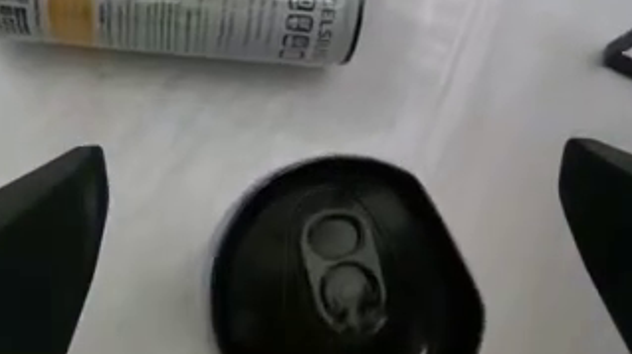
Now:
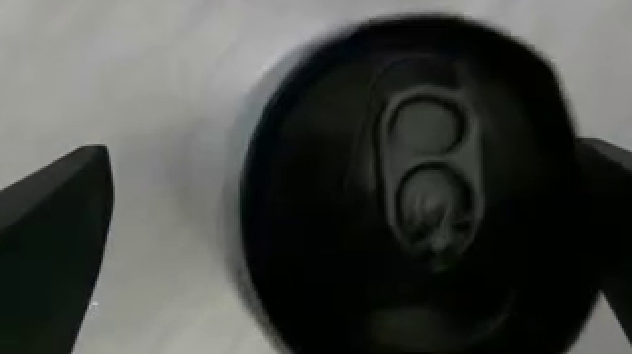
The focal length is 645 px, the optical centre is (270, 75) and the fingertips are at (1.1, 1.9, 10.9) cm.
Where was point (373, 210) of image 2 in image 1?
[306, 303]
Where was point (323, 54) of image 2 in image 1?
[255, 198]
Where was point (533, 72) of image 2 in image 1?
[408, 185]
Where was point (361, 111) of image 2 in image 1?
[286, 235]
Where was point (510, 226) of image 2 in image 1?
[414, 302]
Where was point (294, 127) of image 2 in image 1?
[244, 262]
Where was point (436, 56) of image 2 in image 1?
[335, 186]
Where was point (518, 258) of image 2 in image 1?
[424, 325]
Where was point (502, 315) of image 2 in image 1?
out of view
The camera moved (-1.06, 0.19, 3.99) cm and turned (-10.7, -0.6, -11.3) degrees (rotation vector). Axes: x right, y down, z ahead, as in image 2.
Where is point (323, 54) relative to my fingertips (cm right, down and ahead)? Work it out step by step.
Match in image 1: (255, 198)
Lens distortion: small
With the camera's turn undone = (255, 198) rotated by (10.7, 0.6, 11.3) degrees = (250, 72)
Disparity in x = 250 - 323 = -73 px
Pixels from centre = 250 - 270 = -20 px
Depth = (focal length * move right - pixels from centre * move ahead) / disparity = (645 * (-1.06) - (-20) * 3.99) / (-73) = (-683.7 - (-79.8)) / (-73) = -603.9 / (-73) = 8.3 cm
Right of the camera = (x - centre x) * depth / focal length = (323 - 270) * 8.3 / 645 = 0.7 cm
Down from the camera = (y - centre y) * depth / focal length = (54 - 75) * 8.3 / 645 = -0.3 cm
Offset = (right, down, depth) - fingertips = (0.7, -0.3, 8.3) - (1.1, 1.9, 10.9) = (-0.4, -2.2, -2.6) cm
If I closed now, would that point be between the fingertips? no
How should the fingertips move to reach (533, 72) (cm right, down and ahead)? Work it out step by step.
Match in image 1: (408, 185)
Lens distortion: small
With the camera's turn undone = (408, 185) rotated by (10.7, 0.6, 11.3) degrees = (400, 89)
Disparity in x = 400 - 533 = -133 px
Pixels from centre = 400 - 270 = 130 px
Depth = (focal length * move right - pixels from centre * move ahead) / disparity = (645 * (-1.06) - 130 * 3.99) / (-133) = (-683.7 - 518.7) / (-133) = -1202.4 / (-133) = 9.0 cm
Right of the camera = (x - centre x) * depth / focal length = (533 - 270) * 9.0 / 645 = 3.7 cm
Down from the camera = (y - centre y) * depth / focal length = (72 - 75) * 9.0 / 645 = 0.0 cm
Offset = (right, down, depth) - fingertips = (3.7, 0.0, 9.0) - (1.1, 1.9, 10.9) = (2.6, -1.9, -1.9) cm
If I closed now, would that point be between the fingertips? no
